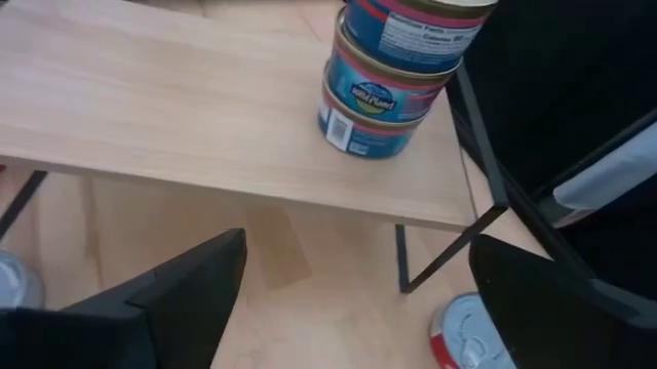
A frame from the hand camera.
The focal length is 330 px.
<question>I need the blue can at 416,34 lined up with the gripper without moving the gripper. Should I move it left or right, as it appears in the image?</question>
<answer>left</answer>
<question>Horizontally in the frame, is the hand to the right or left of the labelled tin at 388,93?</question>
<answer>left</answer>
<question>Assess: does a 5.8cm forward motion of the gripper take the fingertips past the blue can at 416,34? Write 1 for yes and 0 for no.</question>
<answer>0</answer>
